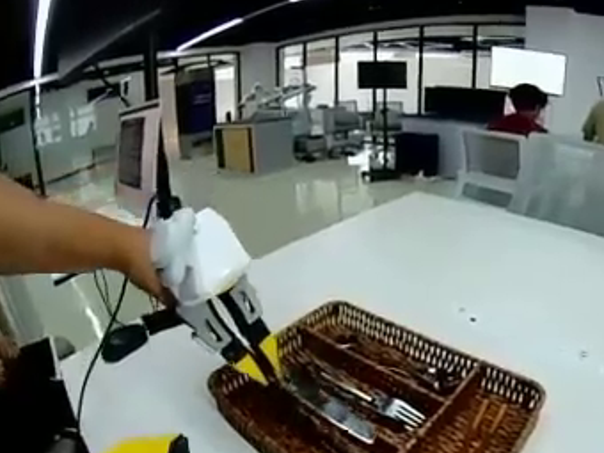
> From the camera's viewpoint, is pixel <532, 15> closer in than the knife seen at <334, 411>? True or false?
False.
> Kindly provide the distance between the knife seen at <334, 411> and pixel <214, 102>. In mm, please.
6768 mm.
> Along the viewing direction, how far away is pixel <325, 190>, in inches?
172.6 in.
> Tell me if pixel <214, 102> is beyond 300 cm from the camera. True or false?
True.
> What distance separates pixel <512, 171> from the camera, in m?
1.917 m.
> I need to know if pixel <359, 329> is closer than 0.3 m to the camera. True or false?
False.
